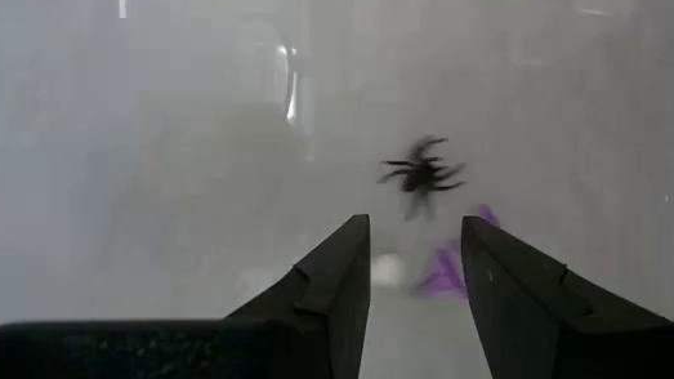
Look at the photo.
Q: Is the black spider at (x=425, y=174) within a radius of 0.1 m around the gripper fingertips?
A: Yes.
